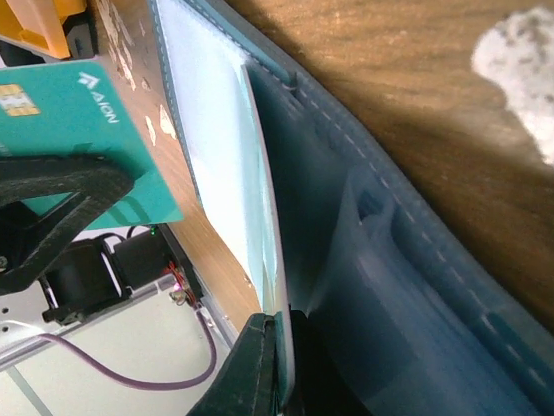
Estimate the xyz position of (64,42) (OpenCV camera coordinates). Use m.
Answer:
(-0.140, -0.109, 0.253)

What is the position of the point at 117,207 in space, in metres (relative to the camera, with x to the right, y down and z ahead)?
(-0.061, 0.000, 0.150)

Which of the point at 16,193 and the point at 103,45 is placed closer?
the point at 16,193

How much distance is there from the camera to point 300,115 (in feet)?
0.214

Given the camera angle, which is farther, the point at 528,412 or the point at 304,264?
the point at 304,264

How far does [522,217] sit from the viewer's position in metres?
0.040

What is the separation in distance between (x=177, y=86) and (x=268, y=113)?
0.206 feet

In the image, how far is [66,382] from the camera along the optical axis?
2.953 ft

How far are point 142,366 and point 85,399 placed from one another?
14.5cm

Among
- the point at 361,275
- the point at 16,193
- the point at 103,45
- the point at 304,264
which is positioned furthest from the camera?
the point at 103,45

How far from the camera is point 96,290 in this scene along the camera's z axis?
432 millimetres

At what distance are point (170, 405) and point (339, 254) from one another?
1.170m

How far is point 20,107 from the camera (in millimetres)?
102

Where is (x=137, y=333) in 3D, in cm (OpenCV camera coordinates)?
(-33.1, 29.7, 93.1)

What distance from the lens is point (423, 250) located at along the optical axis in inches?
2.00

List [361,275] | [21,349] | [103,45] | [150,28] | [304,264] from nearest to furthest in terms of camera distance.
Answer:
[361,275] → [304,264] → [150,28] → [103,45] → [21,349]

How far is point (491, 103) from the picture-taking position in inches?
1.48

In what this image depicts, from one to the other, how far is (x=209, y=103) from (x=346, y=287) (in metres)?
0.062

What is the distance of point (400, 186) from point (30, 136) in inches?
4.27

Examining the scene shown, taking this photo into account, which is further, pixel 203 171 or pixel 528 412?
pixel 203 171

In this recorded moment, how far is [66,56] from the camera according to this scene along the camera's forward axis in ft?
0.922

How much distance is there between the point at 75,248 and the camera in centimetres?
43.9

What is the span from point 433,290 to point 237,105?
5.6cm
